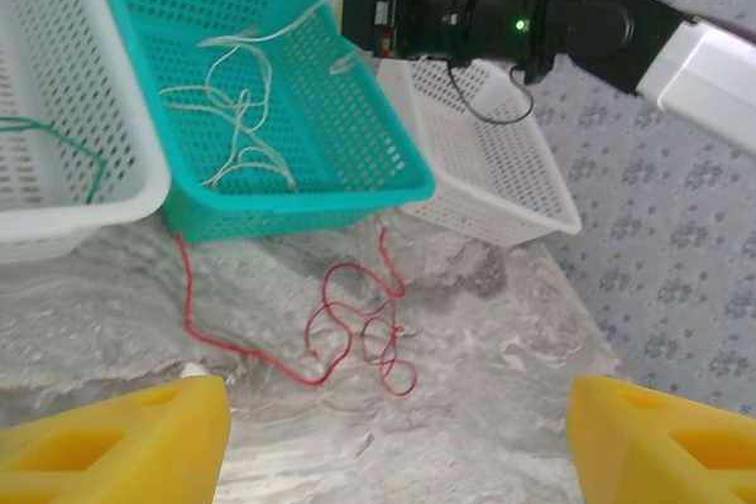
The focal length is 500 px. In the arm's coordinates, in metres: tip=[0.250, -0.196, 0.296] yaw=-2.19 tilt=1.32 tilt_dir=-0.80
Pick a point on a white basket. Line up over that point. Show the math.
White basket: pixel (53, 62)
Going straight down, the gripper lands: below the picture
Offset right in the picture: about -0.178 m
Offset up in the picture: about 0.322 m
Picture right, in the arm's axes = (cos(yaw), sin(yaw)) = (cos(-2.19), sin(-2.19)) = (-0.580, -0.814)
Picture up, in the arm's axes = (-sin(yaw), cos(yaw)) = (0.814, -0.580)
Move = offset right * picture right + offset up * picture up = -0.178 * (-0.580, -0.814) + 0.322 * (0.814, -0.580) = (0.365, -0.042) m
Goal = tip + move = (0.250, -0.196) + (0.365, -0.042) = (0.615, -0.238) m
Length of the move = sqrt(0.365^2 + (-0.042)^2) = 0.367 m
Lined up to begin with (within 0.02 m)? 0.367 >= 0.02, so no
